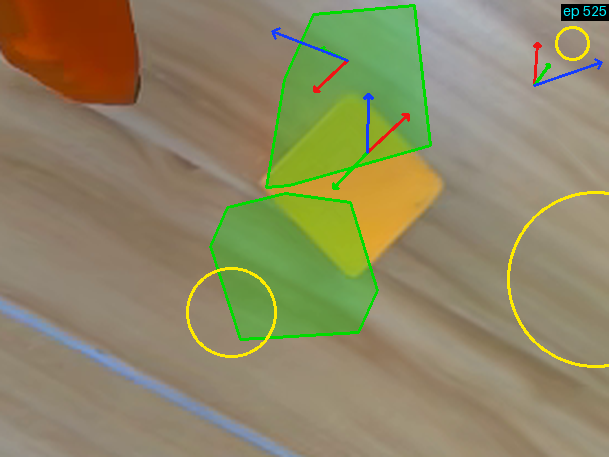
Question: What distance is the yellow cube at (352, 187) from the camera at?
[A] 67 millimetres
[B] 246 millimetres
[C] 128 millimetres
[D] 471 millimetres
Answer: [B] 246 millimetres

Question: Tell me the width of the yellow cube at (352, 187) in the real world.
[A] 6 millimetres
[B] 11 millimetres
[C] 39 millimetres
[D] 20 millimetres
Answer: [C] 39 millimetres

